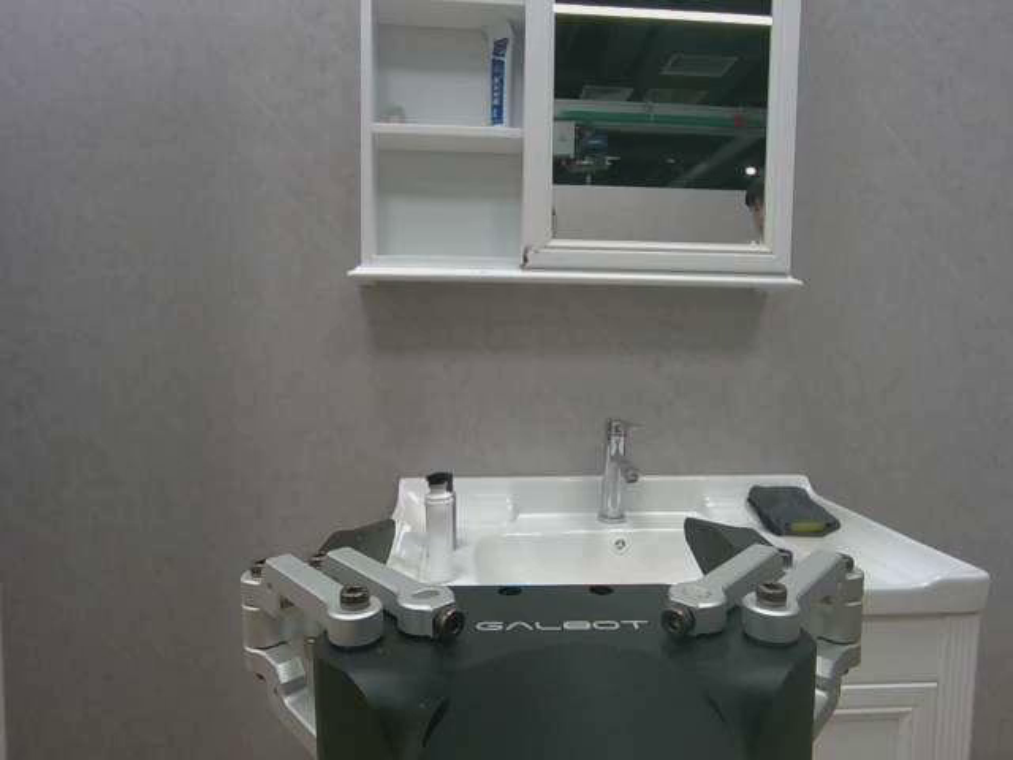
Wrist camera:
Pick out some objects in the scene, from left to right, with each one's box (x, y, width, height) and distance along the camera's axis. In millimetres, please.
white mirror cabinet: [350, 0, 451, 290]; 1033 mm
white sink: [388, 475, 601, 139]; 1060 mm
white bathroom vanity: [388, 477, 601, 283]; 788 mm
toothpaste tube: [484, 22, 30, 105]; 1054 mm
chrome faucet: [598, 420, 41, 102]; 1086 mm
dark gray folded cloth: [749, 486, 91, 51]; 1061 mm

